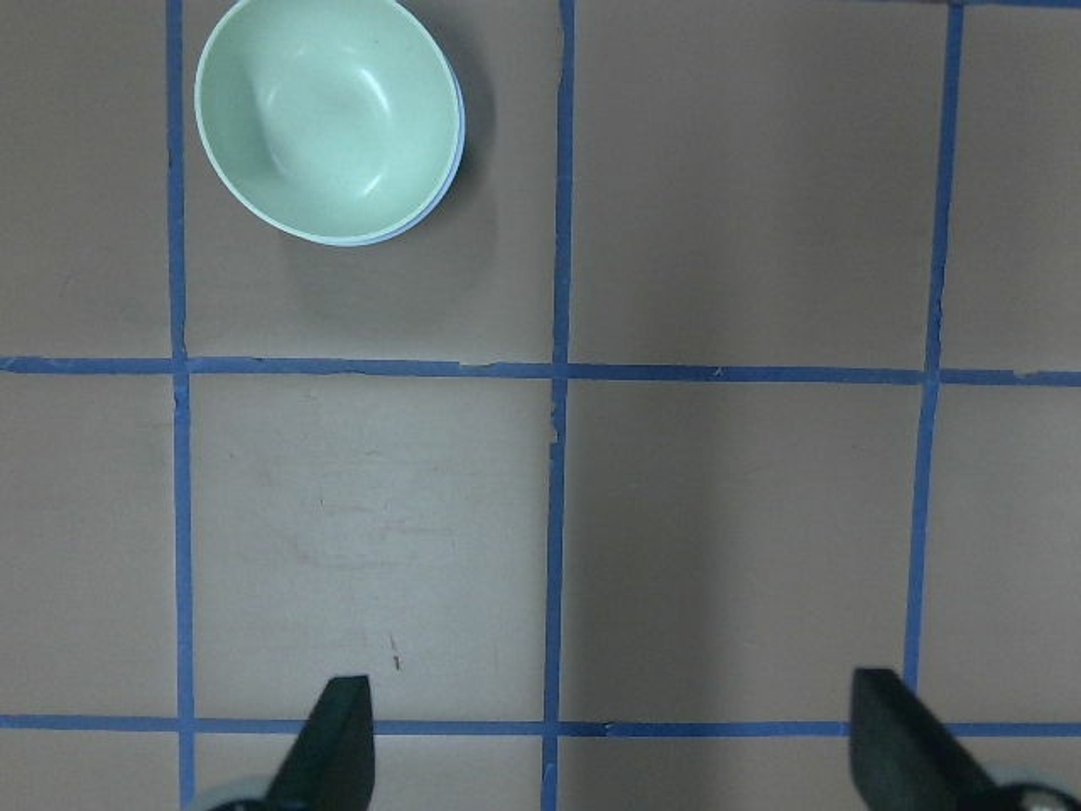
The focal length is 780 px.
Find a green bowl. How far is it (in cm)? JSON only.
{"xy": [326, 115], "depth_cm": 47.9}
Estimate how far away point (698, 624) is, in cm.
52.0
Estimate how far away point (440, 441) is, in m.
0.506
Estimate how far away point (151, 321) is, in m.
0.497
